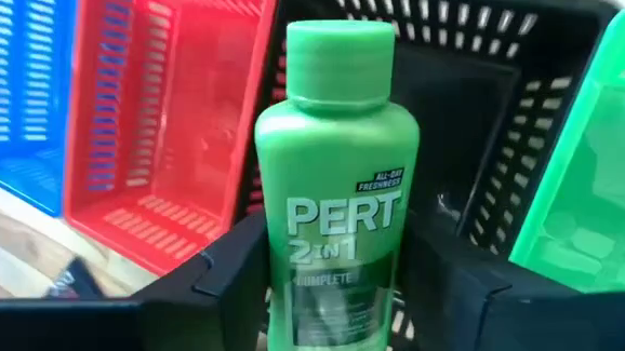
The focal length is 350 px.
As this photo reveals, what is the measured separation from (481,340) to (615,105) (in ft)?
0.438

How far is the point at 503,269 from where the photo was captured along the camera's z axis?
6.8 cm

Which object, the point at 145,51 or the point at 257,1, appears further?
the point at 145,51

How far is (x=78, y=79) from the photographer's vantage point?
0.596 feet

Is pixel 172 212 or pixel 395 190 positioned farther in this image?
pixel 172 212

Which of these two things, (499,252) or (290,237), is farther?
(499,252)

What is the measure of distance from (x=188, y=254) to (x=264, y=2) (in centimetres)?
13.2

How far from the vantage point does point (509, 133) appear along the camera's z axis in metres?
0.146

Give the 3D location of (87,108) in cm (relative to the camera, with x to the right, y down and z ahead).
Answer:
(-12.6, -3.7, 19.1)

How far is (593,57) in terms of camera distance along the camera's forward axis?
0.334 feet

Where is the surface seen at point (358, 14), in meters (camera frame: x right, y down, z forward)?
(0.020, -0.069, 0.150)

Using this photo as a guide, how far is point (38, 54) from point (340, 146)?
29.0 cm

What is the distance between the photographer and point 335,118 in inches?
2.85

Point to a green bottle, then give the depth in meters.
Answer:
[335, 179], 0.075 meters

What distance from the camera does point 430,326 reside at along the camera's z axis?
8.1cm

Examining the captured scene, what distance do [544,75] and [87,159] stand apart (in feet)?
0.752

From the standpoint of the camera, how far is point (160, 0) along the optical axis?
0.656 ft

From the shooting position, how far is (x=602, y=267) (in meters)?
0.153
